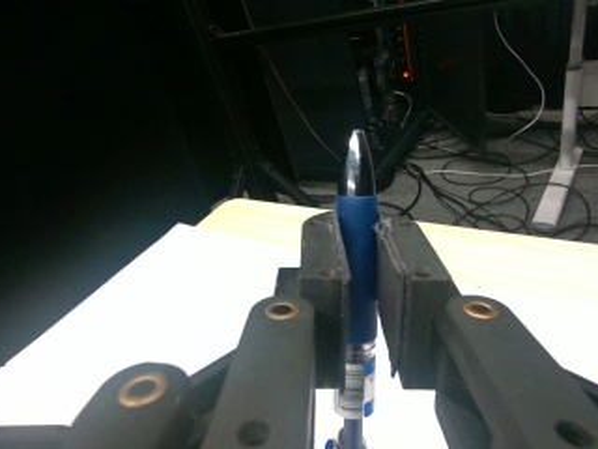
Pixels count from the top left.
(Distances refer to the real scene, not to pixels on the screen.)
Straight-line distance, the spot at pixel 204,116 to the spot at pixel 270,96: 0.23 metres.
The image puts the spot at pixel 101,178 at a depth of 1.13 metres.
The distance between the lens and the spot at pixel 307,90 is 1.35 metres.
Of the spot at pixel 204,311 and the spot at pixel 204,116, the shallower in depth is the spot at pixel 204,311.
The image puts the spot at pixel 413,70 at a depth of 1.72 metres.
Along the camera's viewing axis, the spot at pixel 53,365 is 0.40 metres out.
From the lens, the spot at pixel 270,96 is about 1.36 metres away.
